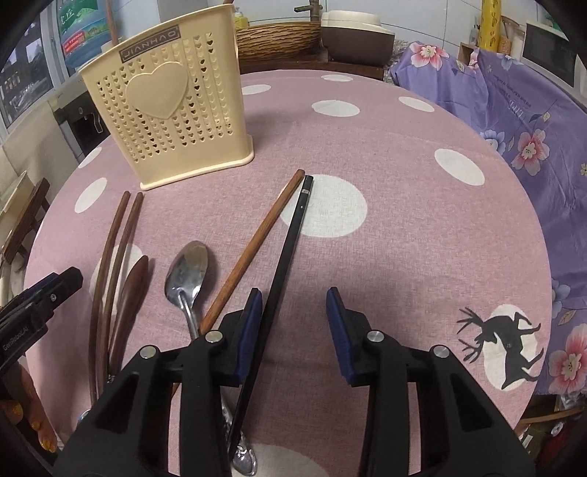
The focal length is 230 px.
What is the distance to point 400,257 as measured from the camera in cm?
14.2

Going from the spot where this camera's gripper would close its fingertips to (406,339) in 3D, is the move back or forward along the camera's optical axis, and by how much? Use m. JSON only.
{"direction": "back", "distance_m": 0.020}

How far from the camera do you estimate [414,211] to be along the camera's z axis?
165mm

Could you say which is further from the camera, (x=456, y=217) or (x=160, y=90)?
(x=456, y=217)

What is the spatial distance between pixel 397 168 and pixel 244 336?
0.656 feet

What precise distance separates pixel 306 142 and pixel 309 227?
117 millimetres

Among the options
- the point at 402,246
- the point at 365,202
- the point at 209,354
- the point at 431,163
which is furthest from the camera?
the point at 431,163

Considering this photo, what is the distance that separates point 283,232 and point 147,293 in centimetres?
11.0

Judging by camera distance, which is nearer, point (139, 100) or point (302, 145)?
point (139, 100)

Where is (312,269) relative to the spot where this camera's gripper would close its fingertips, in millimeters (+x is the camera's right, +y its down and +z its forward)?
(10, -16, 12)

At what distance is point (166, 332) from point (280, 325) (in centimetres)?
7.5

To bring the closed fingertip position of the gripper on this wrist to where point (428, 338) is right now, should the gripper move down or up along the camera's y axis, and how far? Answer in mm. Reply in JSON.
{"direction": "down", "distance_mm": 24}

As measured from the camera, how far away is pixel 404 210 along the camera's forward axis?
6.55 inches

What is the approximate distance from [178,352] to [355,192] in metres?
0.166

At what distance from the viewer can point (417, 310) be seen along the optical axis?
0.119 m

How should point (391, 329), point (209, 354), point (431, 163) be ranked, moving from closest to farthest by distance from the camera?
1. point (209, 354)
2. point (391, 329)
3. point (431, 163)

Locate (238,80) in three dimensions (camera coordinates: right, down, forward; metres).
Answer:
(-0.046, -0.127, 0.148)

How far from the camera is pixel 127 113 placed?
0.436 ft

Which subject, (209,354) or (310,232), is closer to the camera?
(209,354)

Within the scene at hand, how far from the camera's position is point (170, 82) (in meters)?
0.126

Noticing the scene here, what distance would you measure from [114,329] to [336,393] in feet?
0.488

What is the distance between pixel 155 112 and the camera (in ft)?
0.467

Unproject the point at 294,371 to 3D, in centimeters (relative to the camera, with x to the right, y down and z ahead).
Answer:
(0.0, 7.2, 10.5)

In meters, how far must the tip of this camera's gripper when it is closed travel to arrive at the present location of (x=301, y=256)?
0.030

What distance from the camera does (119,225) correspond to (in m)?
0.177

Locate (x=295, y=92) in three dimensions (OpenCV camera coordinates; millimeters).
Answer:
(2, -255, 340)

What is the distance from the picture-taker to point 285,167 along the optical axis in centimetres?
20.4
